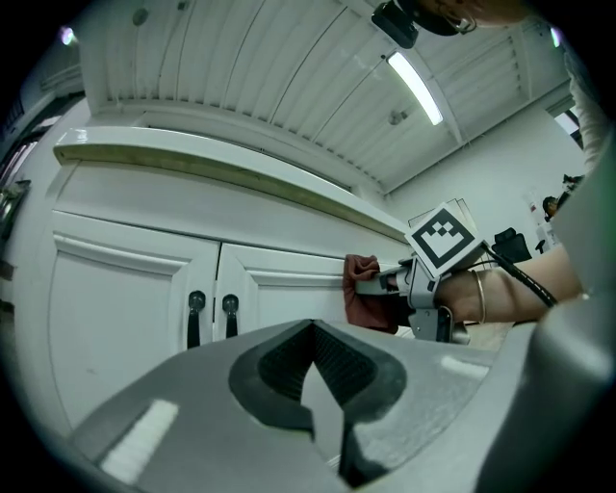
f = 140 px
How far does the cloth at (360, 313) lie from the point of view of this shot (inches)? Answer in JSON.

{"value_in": 8.7}

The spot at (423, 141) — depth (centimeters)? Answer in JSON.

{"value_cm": 178.2}

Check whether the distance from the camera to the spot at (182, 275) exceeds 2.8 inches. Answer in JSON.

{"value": true}

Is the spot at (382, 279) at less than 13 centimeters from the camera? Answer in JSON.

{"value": false}

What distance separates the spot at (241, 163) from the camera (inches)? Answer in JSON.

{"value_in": 7.0}

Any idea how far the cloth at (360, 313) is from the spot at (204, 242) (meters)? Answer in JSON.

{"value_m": 0.252}

